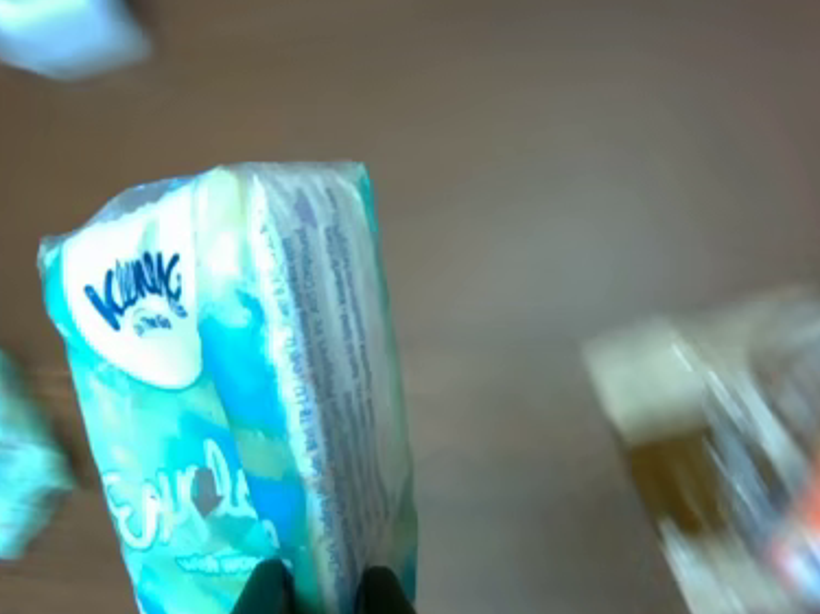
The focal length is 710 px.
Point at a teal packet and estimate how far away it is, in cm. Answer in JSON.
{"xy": [213, 282], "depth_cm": 8.1}
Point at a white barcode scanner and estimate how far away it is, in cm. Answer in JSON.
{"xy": [33, 3], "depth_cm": 43.5}
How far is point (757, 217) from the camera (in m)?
0.371
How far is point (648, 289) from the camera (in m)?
0.384
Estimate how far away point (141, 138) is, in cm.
47.7
